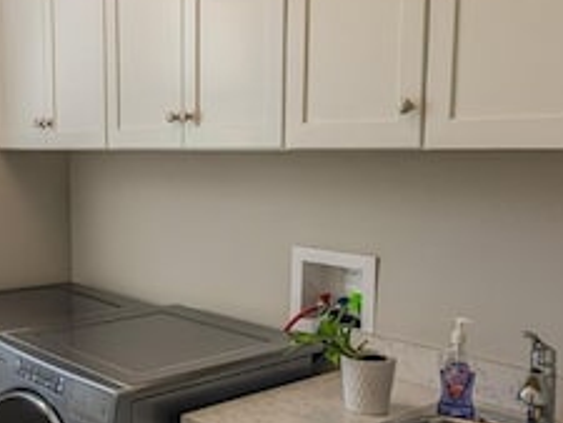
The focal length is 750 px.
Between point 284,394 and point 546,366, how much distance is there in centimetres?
56

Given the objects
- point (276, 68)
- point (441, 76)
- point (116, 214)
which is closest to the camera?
point (441, 76)

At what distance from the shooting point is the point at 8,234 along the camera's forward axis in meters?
2.74

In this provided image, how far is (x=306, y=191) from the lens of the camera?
209 centimetres

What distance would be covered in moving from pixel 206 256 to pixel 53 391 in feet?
2.71

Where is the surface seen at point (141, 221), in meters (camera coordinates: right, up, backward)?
(-0.50, -0.04, -2.59)

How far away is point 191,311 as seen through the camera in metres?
2.36

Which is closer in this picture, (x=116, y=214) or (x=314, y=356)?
(x=314, y=356)

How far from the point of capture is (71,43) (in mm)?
2269

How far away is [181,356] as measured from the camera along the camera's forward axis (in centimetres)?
181

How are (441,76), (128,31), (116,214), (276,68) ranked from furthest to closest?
(116,214) → (128,31) → (276,68) → (441,76)

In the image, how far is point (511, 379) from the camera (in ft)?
5.60

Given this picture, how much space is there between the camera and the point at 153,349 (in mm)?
1878

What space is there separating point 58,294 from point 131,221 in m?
0.39

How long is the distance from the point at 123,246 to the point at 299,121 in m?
1.20

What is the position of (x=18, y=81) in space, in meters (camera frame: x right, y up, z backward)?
(-0.92, 0.45, -2.52)

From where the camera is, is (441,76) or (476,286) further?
(476,286)

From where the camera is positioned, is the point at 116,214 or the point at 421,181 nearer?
the point at 421,181

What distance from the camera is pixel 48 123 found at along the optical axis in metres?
2.40

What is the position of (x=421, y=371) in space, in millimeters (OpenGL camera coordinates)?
(330, -393, -1861)

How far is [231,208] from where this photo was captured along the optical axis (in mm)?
2286

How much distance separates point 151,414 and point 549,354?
0.82 meters

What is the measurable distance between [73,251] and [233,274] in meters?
0.94
